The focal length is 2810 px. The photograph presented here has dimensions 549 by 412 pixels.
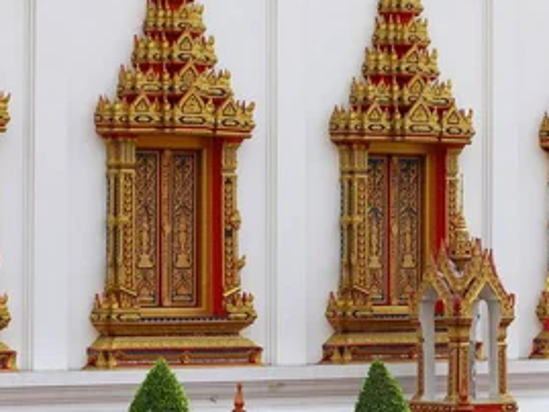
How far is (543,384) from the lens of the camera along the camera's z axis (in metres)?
23.3

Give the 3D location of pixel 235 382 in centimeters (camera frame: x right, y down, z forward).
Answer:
(-30, 136, 2169)

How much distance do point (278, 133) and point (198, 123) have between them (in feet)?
3.06

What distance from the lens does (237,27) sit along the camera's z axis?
22.0 meters

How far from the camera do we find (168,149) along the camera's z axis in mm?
21635

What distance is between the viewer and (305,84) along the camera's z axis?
2232cm

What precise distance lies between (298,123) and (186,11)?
1437 mm

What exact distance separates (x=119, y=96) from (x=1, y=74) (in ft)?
3.18

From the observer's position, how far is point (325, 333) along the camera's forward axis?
2237 centimetres

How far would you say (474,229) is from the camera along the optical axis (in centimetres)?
2322

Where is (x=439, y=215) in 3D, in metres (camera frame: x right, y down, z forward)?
(1.35, 0.08, 22.94)

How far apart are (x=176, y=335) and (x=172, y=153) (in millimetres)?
1399

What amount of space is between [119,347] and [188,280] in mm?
916

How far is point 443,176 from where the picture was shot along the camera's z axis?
2297cm

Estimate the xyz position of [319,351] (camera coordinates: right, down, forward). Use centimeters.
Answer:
(36, 116, 2233)

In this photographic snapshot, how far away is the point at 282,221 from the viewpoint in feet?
72.6

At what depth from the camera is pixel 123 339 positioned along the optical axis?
21210 millimetres

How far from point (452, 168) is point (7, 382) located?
448cm
